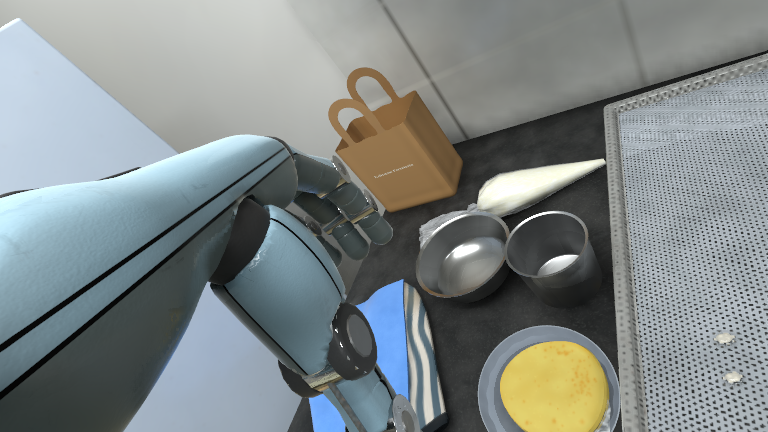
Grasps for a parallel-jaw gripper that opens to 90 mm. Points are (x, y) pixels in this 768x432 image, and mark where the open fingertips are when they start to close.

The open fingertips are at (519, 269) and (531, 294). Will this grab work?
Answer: No

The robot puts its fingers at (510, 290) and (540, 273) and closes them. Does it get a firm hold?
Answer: Yes

